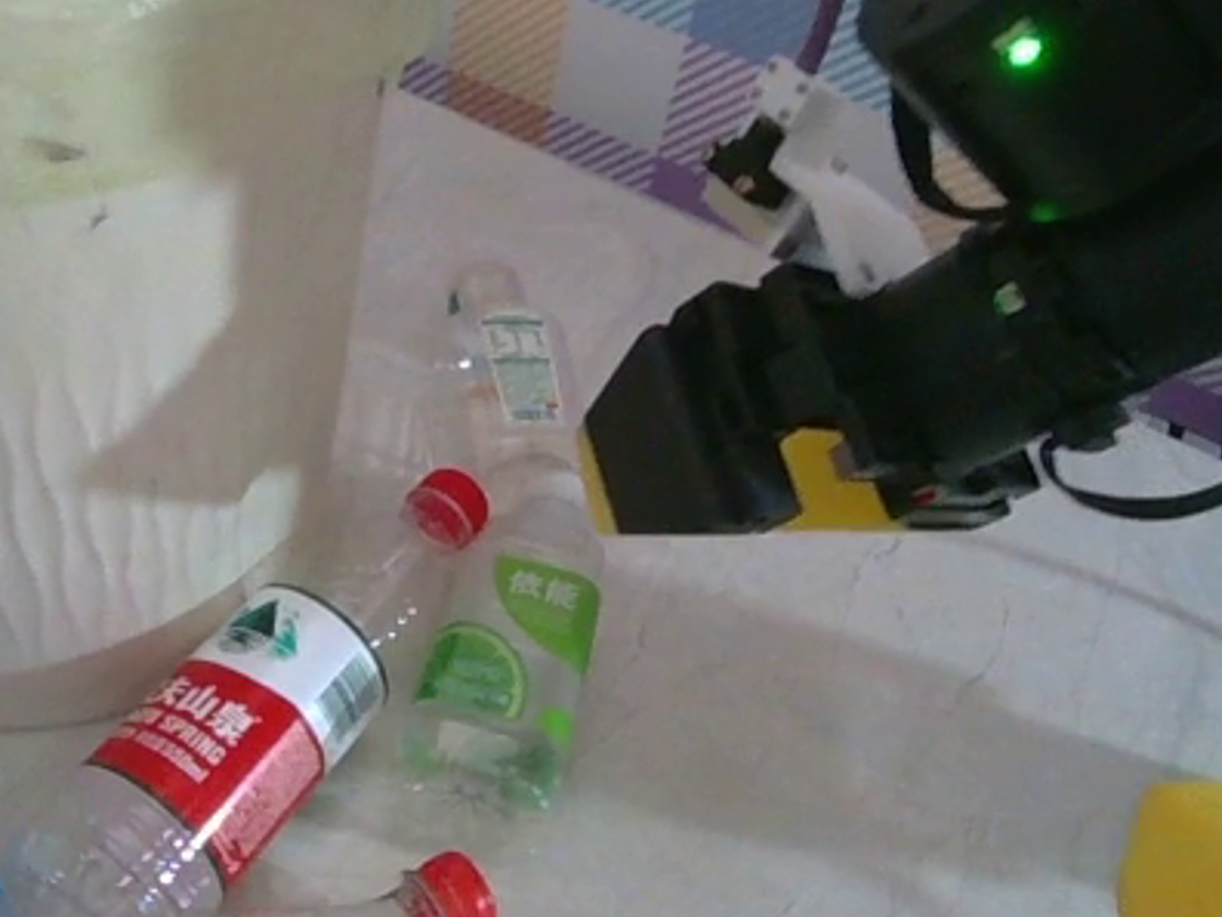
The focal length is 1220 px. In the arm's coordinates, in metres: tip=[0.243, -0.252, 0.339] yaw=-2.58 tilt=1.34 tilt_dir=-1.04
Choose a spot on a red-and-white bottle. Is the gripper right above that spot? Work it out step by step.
Red-and-white bottle: pixel (168, 813)
Going straight down, the gripper lands: below the picture
Error right in the picture ≈ -0.071 m
Error up in the picture ≈ 0.152 m
Picture right, in the arm's axes = (cos(yaw), sin(yaw)) = (cos(-2.58), sin(-2.58)) = (-0.846, -0.533)
Picture up, in the arm's axes = (-sin(yaw), cos(yaw)) = (0.533, -0.846)
Move = error right × picture right + error up × picture up = -0.071 × (-0.846, -0.533) + 0.152 × (0.533, -0.846) = (0.141, -0.091) m
Goal = tip + move = (0.243, -0.252) + (0.141, -0.091) = (0.384, -0.343) m
Distance to move = √(0.141² + (-0.091)²) = 0.168 m
Lined up (within 0.02 m)? 0.168 ≥ 0.02, so no
